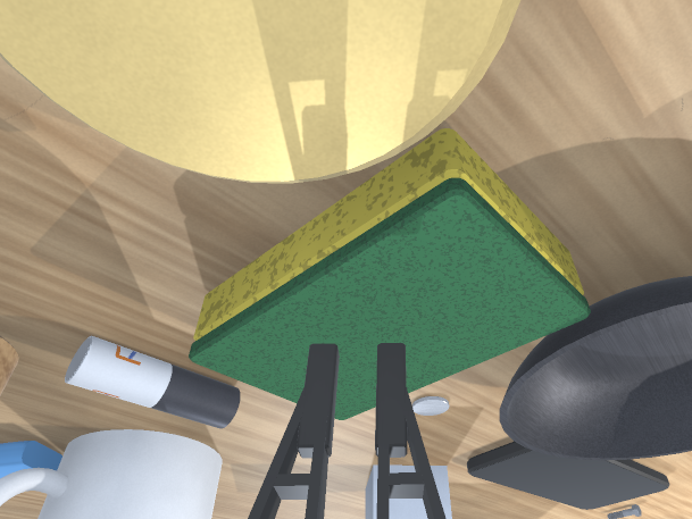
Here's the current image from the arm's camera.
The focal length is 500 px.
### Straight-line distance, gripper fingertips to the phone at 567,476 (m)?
It's 0.255m.

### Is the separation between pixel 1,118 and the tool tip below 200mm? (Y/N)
Y.

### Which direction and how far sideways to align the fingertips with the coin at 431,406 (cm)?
Probably 2.6cm to the right.

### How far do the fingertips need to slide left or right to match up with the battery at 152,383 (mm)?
I'd say 86mm to the left.

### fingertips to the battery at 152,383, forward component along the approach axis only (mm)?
Approximately 26mm.

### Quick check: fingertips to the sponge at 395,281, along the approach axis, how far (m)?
Something like 0.015m.

